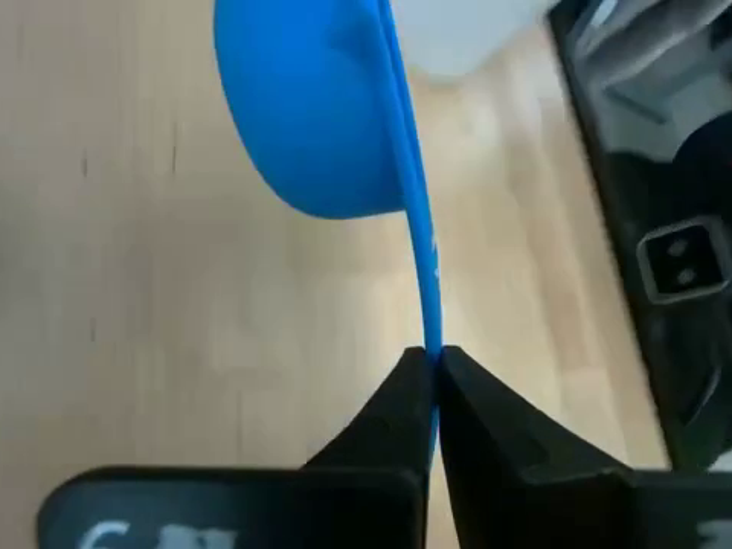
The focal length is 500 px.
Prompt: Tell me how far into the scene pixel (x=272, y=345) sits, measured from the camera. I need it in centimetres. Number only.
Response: 15.6

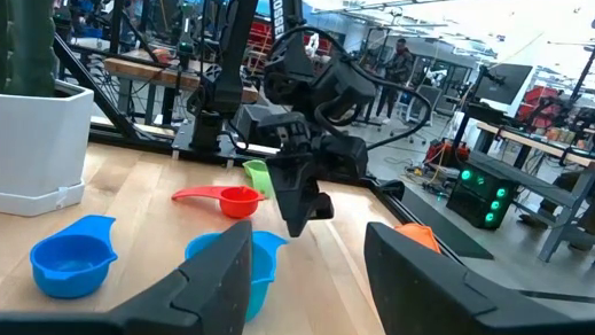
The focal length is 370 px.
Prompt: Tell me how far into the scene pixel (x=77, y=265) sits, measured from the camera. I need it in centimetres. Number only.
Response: 34.4

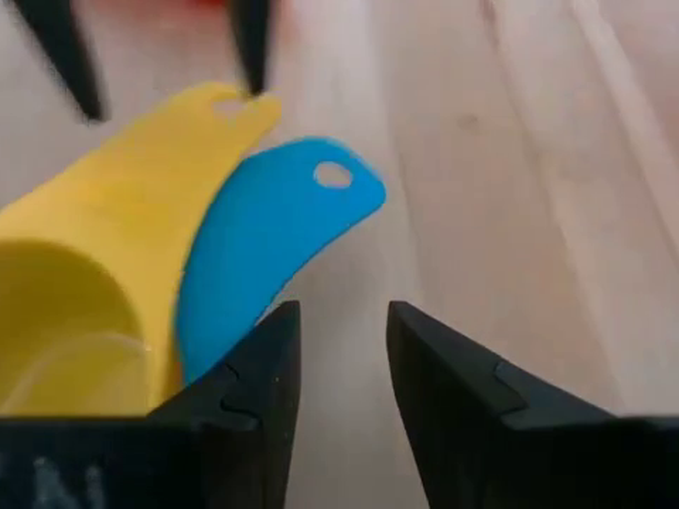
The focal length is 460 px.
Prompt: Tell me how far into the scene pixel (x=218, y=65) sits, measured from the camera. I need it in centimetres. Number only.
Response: 19.1

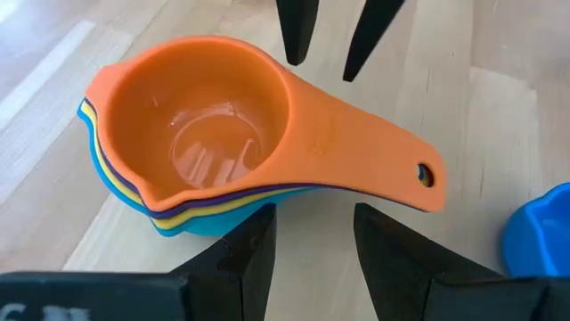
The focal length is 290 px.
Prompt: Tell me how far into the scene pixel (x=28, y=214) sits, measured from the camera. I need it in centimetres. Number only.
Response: 14.6

